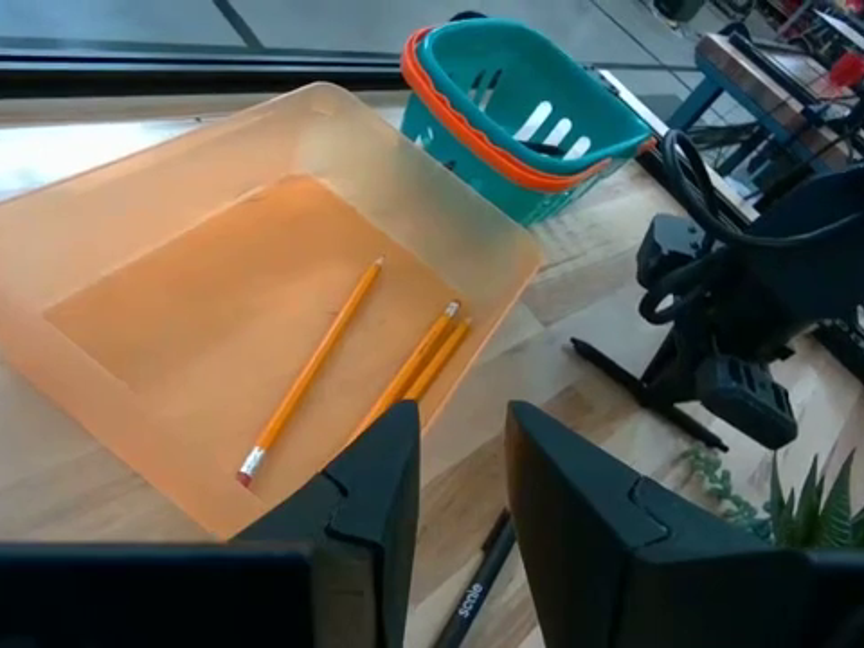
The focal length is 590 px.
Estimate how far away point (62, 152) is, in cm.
33.5
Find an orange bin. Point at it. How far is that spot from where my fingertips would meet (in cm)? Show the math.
Where the fingertips would meet: pixel (471, 431), depth ≈ 11.0 cm
Orange bin: pixel (164, 270), depth ≈ 31.7 cm
Ahead = object depth − fingertip depth = 31.7 − 11.0 = 20.7 cm
Right of the fingertips ≈ -14.8 cm
Down from the fingertips ≈ -5.1 cm
Straight-line distance = √(ahead² + right² + down²) = √(20.7² + (-14.8)² + (-5.1)²) = 26.0 cm
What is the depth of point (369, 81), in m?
0.532
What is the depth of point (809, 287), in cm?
31.9
